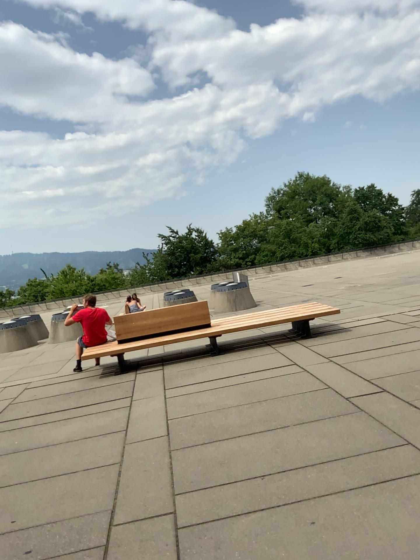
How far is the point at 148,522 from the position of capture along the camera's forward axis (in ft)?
9.14

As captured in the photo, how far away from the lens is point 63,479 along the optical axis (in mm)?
3576

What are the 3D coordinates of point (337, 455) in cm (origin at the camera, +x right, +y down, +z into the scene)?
(89, 124, 327)

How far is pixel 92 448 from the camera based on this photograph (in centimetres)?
409

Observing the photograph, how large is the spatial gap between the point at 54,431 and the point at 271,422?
2.21 metres

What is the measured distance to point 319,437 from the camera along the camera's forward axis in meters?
3.60

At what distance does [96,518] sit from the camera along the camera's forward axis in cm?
293

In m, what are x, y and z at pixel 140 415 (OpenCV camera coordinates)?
(-0.73, 1.41, 4.77)

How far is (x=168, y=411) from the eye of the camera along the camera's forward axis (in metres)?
4.78

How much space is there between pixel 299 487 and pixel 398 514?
62 centimetres

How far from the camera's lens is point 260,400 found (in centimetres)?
468

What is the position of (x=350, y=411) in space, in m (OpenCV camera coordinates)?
(1.20, 1.15, 4.02)

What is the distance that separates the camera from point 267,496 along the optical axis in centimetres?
287

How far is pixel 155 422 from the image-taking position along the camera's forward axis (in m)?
4.51
